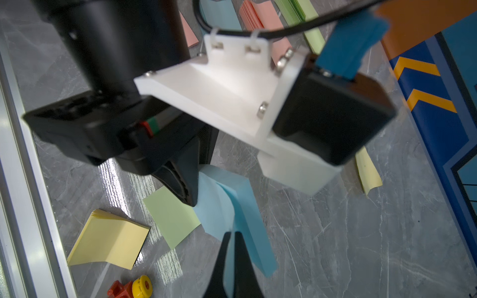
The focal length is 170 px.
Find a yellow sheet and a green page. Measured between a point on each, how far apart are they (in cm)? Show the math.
Yellow sheet: pixel (111, 238), depth ≈ 22.7 cm
Green page: pixel (174, 216), depth ≈ 24.5 cm
Difference in the image plane ≈ 8.2 cm
Depth difference = 24.5 - 22.7 = 1.8 cm
Total distance = √(difference in the image plane² + depth difference²) = √(8.2² + 1.8²) = 8.4 cm
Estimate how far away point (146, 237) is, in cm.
24.7
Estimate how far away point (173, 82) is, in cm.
7.0
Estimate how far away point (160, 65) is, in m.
0.079
